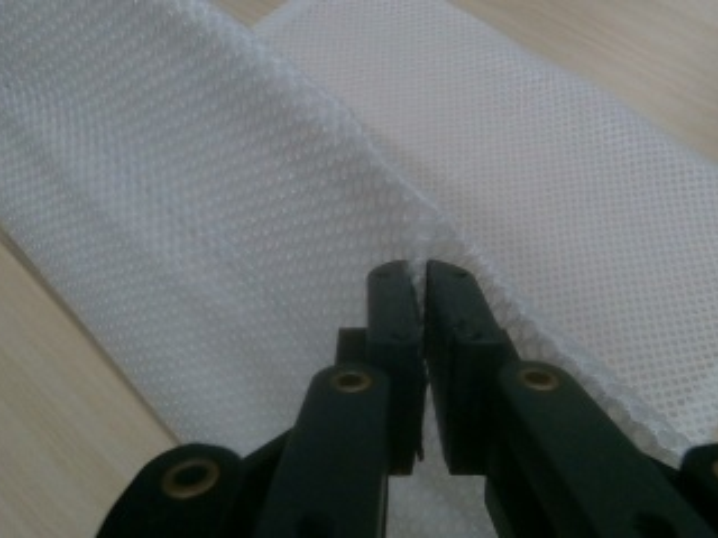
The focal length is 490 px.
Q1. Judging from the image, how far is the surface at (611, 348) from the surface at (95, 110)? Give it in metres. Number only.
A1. 0.219

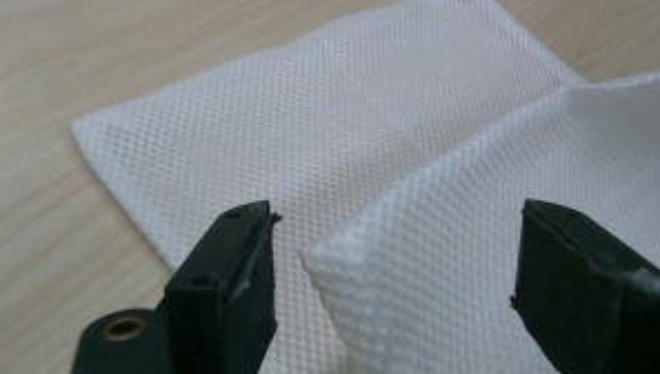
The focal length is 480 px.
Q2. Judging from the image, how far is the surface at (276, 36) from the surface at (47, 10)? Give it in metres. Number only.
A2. 0.122

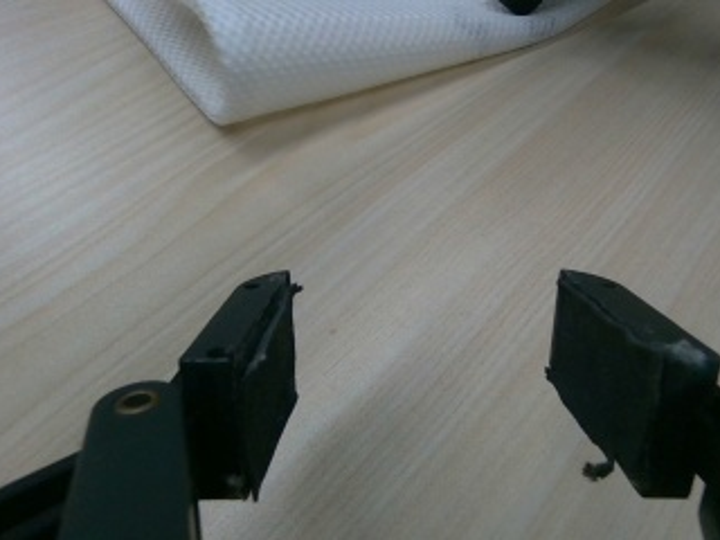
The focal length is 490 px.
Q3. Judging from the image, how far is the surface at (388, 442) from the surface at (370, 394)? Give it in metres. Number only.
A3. 0.015

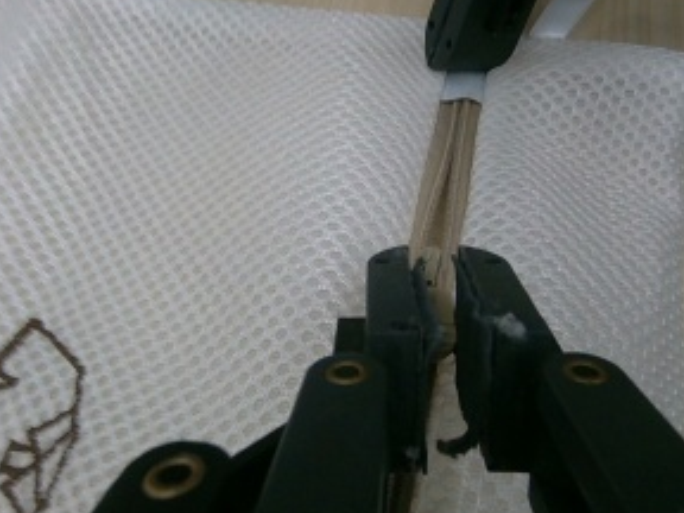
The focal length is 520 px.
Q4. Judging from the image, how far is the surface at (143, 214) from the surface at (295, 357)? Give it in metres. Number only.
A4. 0.067

